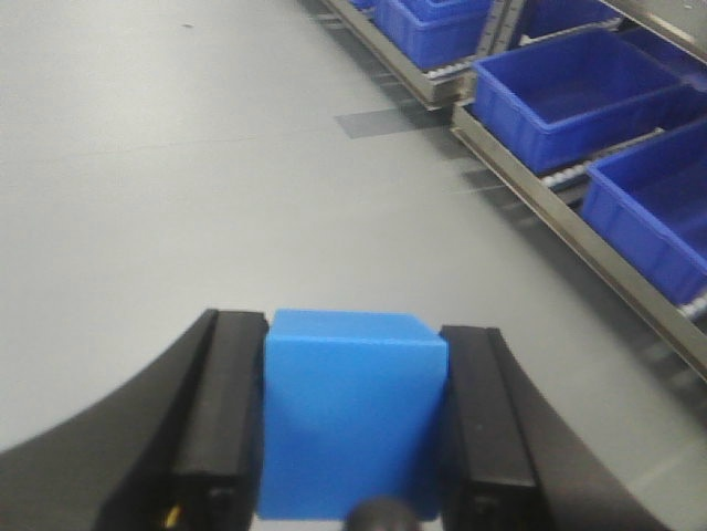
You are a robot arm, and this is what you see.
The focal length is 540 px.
Question: what's the real distance the blue block at [354, 420] to the surface at [513, 289]
(in mm)
Answer: 1429

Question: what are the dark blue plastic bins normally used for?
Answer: holding and sorting items

Question: How far into the scene is the blue block at [354, 420], counting from the camera, in mm?
Answer: 114

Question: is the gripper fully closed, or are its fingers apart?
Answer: fingers apart, around an object

Question: Taking depth into account, what's the distance between the surface at [150, 445] and the surface at [299, 449], in mm?
Answer: 45

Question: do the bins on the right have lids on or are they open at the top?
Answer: they're open at the top.

Question: The surface at [513, 289] vs the surface at [435, 395]: is the first one farther from the camera? Answer yes or no.
Answer: Yes.

